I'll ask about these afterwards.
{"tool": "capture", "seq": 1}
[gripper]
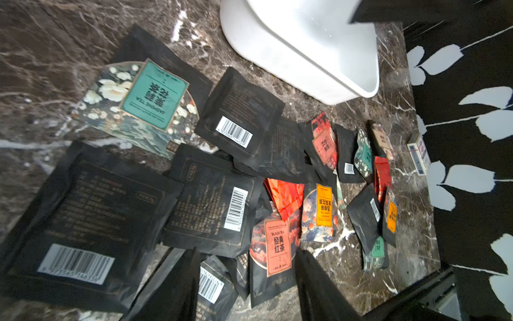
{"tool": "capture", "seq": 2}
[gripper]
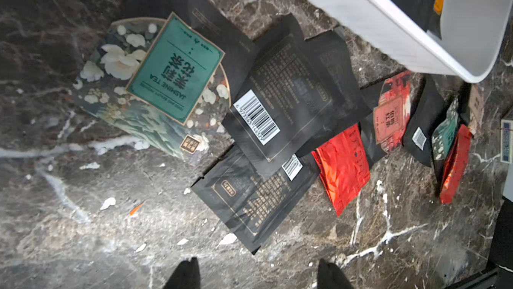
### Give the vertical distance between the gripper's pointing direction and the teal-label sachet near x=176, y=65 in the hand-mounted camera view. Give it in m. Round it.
0.05 m up

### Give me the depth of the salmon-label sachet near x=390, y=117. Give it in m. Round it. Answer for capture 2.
Approx. 0.27 m

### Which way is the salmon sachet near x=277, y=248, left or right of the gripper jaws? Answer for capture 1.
Right

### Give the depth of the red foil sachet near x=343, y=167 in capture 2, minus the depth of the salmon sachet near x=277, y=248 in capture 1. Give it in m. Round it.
0.03 m

